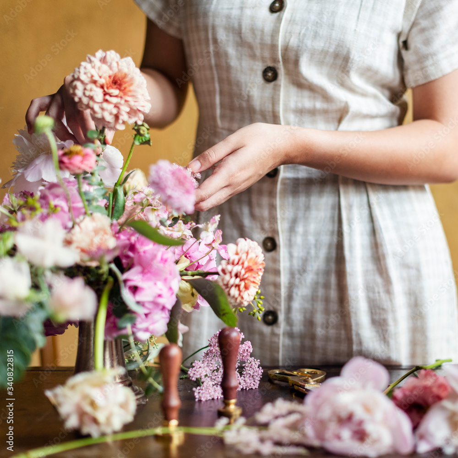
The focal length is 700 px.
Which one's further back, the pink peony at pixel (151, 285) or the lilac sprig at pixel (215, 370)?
Farther: the lilac sprig
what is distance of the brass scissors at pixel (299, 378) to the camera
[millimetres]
I'd estimate 1043 mm.
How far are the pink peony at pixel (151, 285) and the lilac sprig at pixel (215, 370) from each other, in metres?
Looks like 0.257 m.
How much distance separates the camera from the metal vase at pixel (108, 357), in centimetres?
The depth is 91.5 cm.
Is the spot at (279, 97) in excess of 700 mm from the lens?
Yes.
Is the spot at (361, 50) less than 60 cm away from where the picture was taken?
No.
